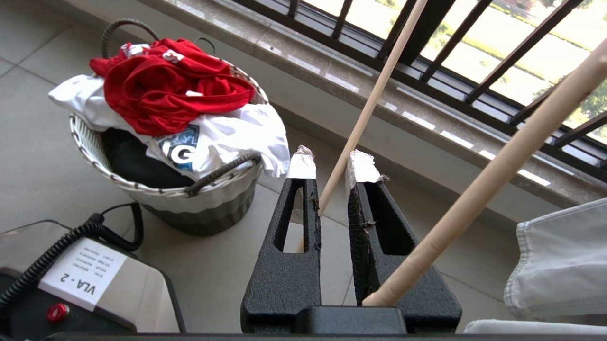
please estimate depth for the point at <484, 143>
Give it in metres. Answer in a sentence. The depth of the point at <484, 143> is 0.812 m.
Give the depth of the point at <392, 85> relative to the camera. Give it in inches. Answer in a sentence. The depth of the point at <392, 85> is 32.6 in.
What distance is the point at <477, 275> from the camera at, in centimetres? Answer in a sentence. From where the picture was taken, the point at <477, 275> is about 93.5 cm away.
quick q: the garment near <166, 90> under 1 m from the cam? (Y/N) Y
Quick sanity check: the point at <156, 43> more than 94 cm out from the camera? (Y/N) N
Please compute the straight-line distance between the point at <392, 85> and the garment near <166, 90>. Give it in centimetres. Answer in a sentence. The straight-line distance between the point at <392, 85> and the garment near <166, 90> is 56.2 cm.
